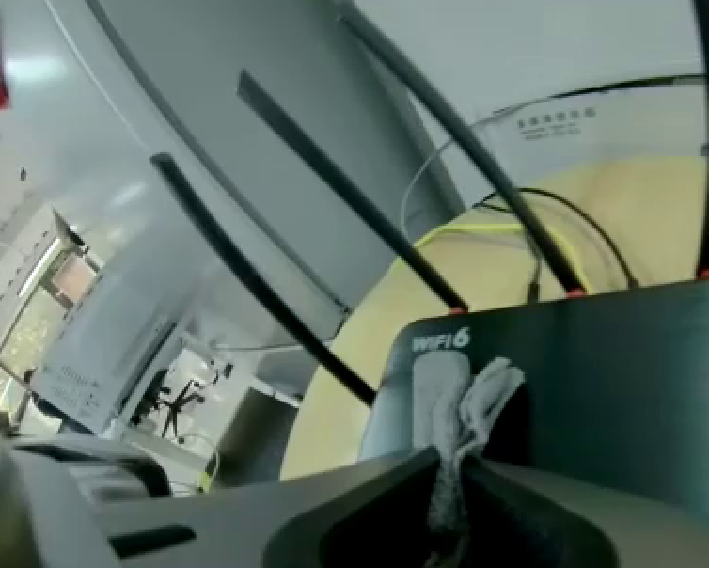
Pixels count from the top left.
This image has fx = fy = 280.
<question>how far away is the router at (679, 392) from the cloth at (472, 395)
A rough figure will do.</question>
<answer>89mm.</answer>
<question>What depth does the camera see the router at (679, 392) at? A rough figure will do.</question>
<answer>58mm.</answer>
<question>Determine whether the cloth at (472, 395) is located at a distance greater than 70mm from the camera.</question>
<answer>Yes.</answer>
